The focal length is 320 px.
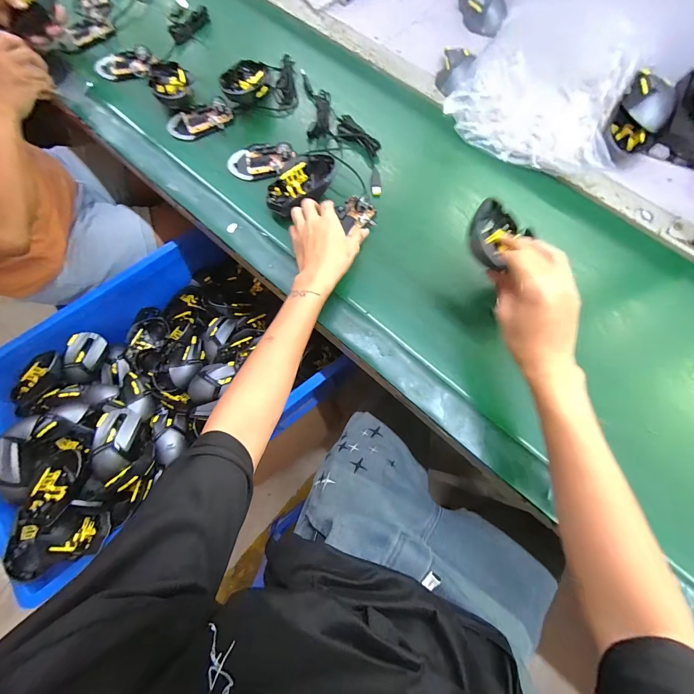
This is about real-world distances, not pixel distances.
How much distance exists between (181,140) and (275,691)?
710 millimetres

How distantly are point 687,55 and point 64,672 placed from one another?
1.016 m

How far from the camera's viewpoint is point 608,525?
0.281 m

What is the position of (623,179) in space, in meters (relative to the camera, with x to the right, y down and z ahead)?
(0.451, -0.274, 0.520)

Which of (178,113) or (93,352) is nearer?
(178,113)

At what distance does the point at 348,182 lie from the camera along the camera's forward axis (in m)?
0.517

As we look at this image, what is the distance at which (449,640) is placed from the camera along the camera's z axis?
1.104ft

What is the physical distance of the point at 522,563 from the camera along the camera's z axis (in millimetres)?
454

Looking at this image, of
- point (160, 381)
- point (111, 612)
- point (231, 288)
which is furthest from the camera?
point (231, 288)

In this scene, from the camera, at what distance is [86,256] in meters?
0.706

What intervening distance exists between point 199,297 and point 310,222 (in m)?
0.482

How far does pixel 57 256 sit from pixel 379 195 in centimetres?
68.9

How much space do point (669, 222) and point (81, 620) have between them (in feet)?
2.558

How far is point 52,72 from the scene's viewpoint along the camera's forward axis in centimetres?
58.3

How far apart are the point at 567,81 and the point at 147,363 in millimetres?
941

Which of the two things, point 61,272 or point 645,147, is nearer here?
point 645,147

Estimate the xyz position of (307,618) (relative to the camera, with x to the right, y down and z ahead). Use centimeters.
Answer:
(-3.9, 26.8, 31.4)

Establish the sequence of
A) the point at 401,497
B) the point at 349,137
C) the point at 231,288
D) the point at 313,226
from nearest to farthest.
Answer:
1. the point at 313,226
2. the point at 401,497
3. the point at 349,137
4. the point at 231,288

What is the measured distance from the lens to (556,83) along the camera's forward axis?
52.5cm

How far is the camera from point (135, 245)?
2.373 ft

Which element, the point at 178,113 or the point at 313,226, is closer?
the point at 313,226

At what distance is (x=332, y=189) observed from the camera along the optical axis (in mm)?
509

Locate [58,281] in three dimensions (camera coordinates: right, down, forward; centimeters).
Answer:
(-62.1, -14.1, 68.4)
